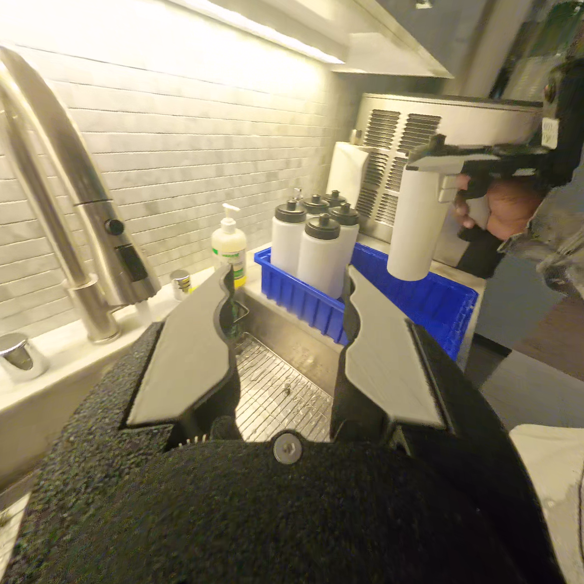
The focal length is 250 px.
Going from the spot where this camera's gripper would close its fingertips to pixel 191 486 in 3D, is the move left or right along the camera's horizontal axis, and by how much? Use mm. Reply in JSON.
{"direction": "left", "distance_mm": 19}

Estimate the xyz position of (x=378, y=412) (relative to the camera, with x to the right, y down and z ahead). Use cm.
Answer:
(2.3, 3.2, 6.4)

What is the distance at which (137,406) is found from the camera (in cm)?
6.3

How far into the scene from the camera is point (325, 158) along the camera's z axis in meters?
0.86

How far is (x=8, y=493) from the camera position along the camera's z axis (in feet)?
1.25

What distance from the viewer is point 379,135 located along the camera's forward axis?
2.642ft

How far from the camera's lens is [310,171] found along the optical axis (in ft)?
2.72

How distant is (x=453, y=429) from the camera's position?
0.06 m

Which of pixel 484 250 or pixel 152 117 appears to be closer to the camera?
pixel 152 117

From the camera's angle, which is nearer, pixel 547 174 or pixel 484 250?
pixel 547 174

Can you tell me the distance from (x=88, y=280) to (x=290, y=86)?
0.63 metres

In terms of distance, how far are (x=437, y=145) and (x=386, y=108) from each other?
57.7 centimetres

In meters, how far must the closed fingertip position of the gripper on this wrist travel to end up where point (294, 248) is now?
0.36

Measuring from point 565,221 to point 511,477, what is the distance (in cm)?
40.7

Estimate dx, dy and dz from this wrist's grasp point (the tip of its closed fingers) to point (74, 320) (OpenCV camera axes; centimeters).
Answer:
(-41.4, 6.9, 31.4)

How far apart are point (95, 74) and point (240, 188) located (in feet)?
1.06

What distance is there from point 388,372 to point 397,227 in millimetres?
385

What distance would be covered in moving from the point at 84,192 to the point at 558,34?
39.40 inches

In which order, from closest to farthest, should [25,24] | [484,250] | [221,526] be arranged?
[221,526], [25,24], [484,250]

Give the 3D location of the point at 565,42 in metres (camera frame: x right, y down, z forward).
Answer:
(0.627, -0.571, 0.561)

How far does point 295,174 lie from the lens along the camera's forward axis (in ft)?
2.54

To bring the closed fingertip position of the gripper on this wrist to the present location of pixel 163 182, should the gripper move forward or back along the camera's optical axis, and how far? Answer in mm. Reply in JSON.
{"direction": "forward", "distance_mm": 330}

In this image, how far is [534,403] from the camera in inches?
56.81

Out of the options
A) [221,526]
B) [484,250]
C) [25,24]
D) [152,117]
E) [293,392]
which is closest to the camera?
[221,526]

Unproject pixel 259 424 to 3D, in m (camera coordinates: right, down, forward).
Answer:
(-0.069, 0.282, 0.521)

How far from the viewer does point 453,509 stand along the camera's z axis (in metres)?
0.04

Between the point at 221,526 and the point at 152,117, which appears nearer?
the point at 221,526
